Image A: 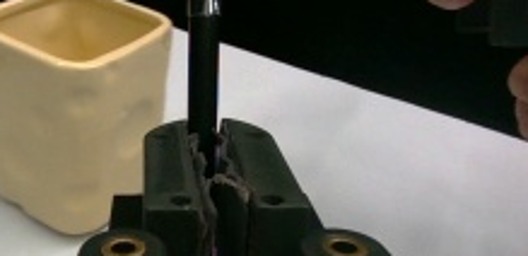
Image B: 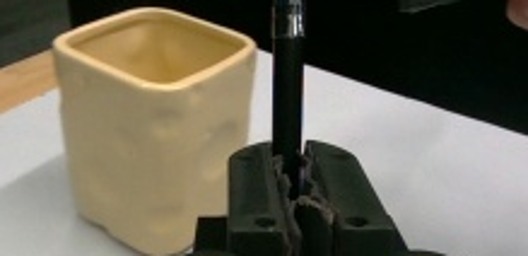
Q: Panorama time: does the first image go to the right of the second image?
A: yes
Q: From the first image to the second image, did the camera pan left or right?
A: left
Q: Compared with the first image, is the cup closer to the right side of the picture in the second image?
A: yes
